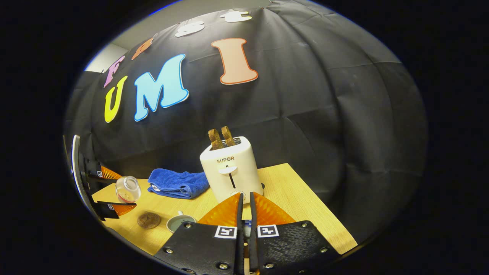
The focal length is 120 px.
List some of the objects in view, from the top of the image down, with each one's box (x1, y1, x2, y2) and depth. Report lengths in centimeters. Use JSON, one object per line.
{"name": "blue letter M", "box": [134, 54, 189, 121], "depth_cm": 40.0}
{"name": "white toaster", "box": [200, 136, 263, 204], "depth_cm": 22.9}
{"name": "blue towel", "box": [148, 168, 209, 199], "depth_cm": 32.6}

